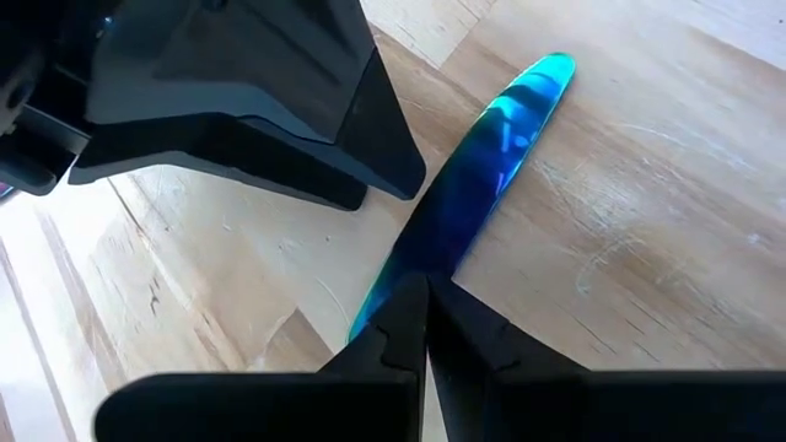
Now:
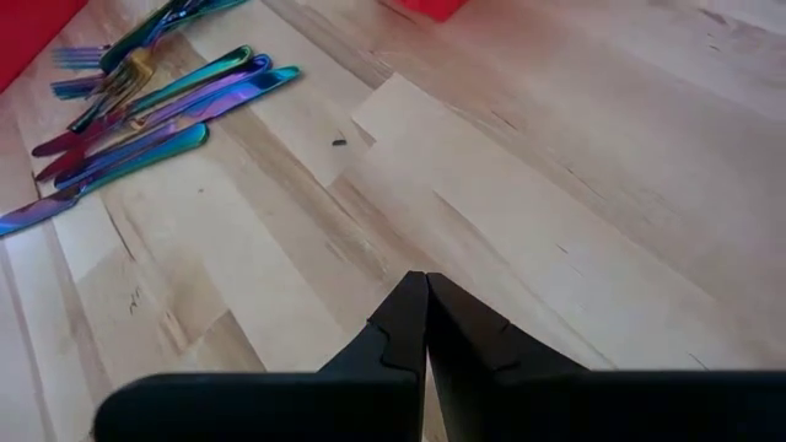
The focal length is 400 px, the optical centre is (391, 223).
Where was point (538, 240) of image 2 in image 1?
out of view
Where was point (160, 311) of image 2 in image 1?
[192, 313]
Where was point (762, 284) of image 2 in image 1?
out of view
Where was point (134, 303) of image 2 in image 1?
[155, 299]
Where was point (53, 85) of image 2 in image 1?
out of view
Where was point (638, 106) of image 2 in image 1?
out of view
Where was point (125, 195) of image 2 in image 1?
hidden
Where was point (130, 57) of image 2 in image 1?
out of view
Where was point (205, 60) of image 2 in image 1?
out of view
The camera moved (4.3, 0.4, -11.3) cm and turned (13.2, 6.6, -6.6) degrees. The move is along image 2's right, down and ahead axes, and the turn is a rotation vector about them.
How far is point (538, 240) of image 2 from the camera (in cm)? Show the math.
In image 1: out of view, so can't triangulate
Depth ≈ 19.7 cm
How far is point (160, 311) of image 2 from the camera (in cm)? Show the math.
In image 1: (192, 313)
Lens distortion: small
Corrected for the turn = (192, 313) rotated by (-13.2, -6.6, 6.6) degrees = (95, 397)
Shift in y = 397 − 311 = 86 px
Pixels from centre = 397 − 223 = 174 px
Depth = (focal length × move down − pixels from centre × move ahead) / shift = (400 × 0.4 − 174 × (-11.3)) / 86 = (160 − (-1966.2)) / 86 = 2126.2 / 86 = 24.7 cm
